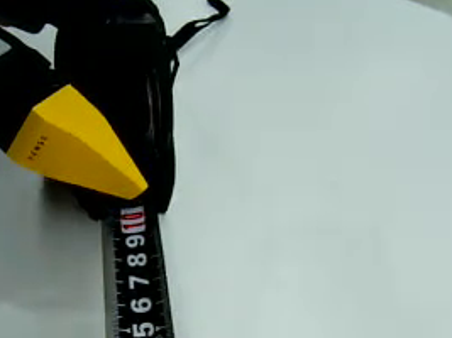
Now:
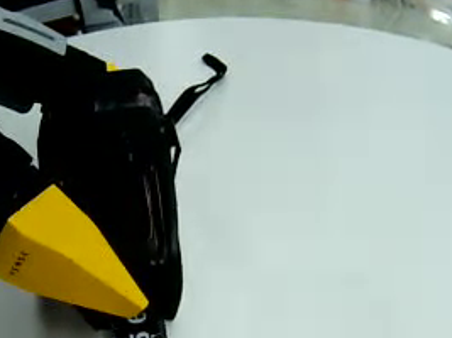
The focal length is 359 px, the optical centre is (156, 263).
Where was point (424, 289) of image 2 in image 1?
[408, 222]
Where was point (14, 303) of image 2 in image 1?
[18, 203]
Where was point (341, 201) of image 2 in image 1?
[332, 134]
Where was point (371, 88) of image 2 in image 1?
[373, 42]
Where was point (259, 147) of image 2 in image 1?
[258, 81]
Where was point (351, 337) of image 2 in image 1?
[334, 252]
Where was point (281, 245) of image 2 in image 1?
[273, 165]
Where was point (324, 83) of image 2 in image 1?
[327, 32]
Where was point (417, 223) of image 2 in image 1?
[405, 163]
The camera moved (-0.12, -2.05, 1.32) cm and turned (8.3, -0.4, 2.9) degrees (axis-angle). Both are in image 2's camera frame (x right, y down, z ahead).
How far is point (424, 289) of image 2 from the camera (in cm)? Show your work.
In image 1: (408, 222)
Lens distortion: too large to triangulate
Estimated depth ≈ 15.0 cm
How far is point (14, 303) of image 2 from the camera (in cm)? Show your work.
In image 1: (18, 203)
Lens distortion: too large to triangulate
Estimated depth ≈ 16.8 cm
